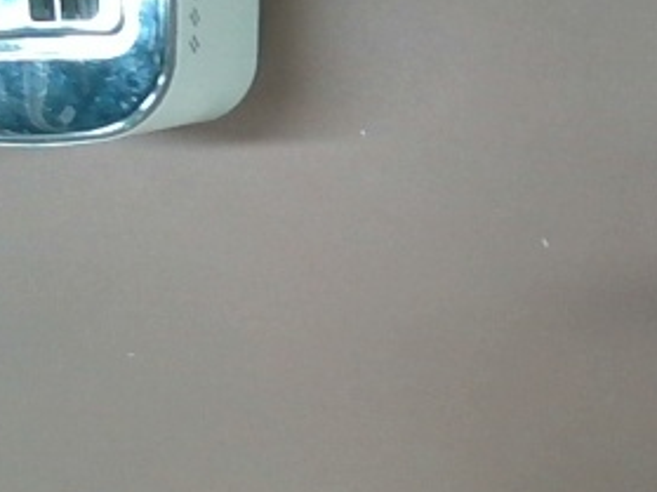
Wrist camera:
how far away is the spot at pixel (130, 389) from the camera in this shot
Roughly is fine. About 66 centimeters from the camera.
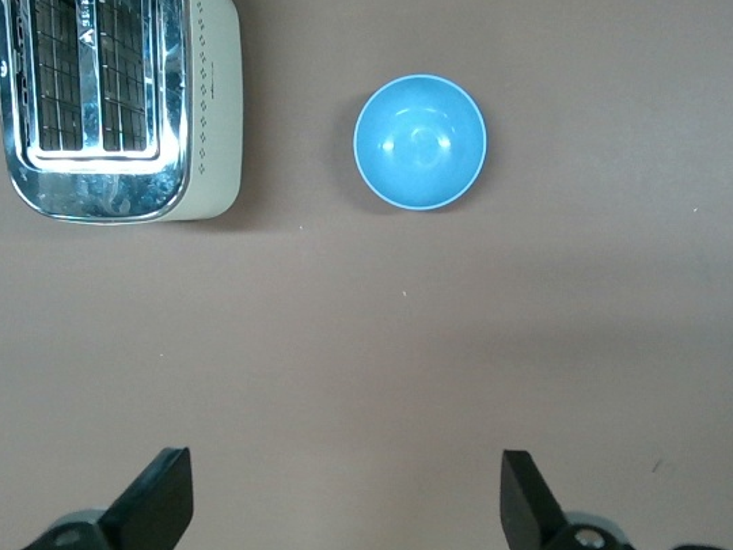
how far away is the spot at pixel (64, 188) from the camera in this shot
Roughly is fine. About 43 centimeters from the camera.
